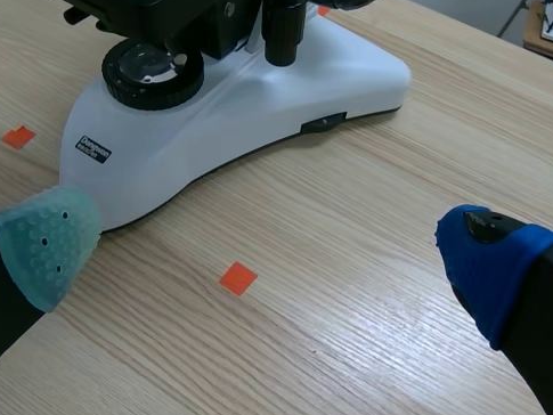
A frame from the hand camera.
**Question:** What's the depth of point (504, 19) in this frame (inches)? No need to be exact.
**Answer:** Approximately 56 inches.

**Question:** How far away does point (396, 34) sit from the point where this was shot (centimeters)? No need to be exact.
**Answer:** Approximately 48 centimeters.

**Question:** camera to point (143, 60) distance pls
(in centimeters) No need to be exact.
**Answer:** Approximately 29 centimeters.

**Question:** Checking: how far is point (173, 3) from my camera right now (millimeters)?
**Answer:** Approximately 178 millimeters.

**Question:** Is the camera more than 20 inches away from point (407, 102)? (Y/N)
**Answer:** N.

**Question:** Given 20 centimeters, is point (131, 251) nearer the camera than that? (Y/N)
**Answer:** N.

